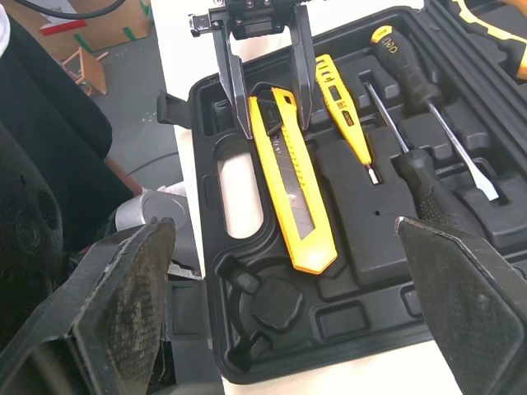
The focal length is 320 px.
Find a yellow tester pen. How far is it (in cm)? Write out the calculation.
Position in the image: (340, 90)
Edges: (337, 125), (357, 115)
Apparent size = √((357 - 337)² + (125 - 115)²) = 22 px
Physical size ≈ 1.6 cm
Depth = focal length × physical size / apparent size = 320 × 1.6 / 22 = 23.3 cm
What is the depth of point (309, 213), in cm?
18.8
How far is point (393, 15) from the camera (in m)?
0.252
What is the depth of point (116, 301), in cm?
6.1
